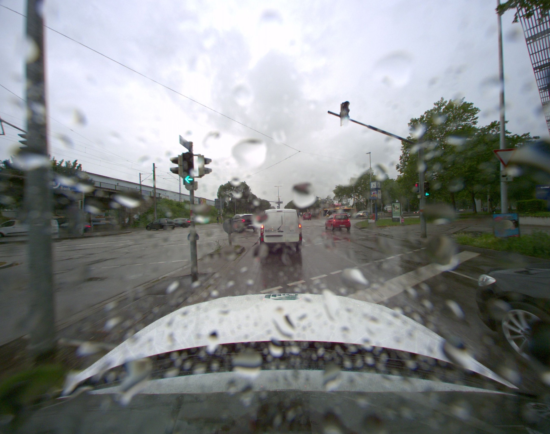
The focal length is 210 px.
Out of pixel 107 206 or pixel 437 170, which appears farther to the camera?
pixel 107 206

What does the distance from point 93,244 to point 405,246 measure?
18.1 meters

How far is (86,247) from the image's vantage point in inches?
462

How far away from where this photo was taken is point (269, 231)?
7.94 m

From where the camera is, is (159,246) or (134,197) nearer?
(159,246)

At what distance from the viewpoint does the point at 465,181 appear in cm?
3679

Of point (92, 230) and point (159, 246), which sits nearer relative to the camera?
point (159, 246)

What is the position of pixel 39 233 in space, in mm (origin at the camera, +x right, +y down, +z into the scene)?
(-2441, 182, 2095)

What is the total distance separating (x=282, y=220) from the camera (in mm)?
7936

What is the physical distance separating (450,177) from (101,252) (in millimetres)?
36237

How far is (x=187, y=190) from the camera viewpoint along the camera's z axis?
5413 millimetres

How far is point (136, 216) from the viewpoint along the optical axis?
3883 centimetres

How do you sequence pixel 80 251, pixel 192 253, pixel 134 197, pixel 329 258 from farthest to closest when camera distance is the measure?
pixel 134 197 → pixel 80 251 → pixel 329 258 → pixel 192 253

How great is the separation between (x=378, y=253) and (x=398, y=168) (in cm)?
3593

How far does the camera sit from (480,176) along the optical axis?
26.2m

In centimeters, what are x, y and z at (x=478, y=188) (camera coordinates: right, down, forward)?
(4065, -544, 4187)

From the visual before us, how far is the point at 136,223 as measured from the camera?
1491 inches

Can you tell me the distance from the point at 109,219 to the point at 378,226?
41352 mm

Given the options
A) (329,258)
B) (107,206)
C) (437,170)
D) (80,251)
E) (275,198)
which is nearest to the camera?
(329,258)

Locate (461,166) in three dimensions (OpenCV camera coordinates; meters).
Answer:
(23.02, -6.10, 25.91)

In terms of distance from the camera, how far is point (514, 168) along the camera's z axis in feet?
87.1

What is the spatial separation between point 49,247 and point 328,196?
7672cm

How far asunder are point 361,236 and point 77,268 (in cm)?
1339
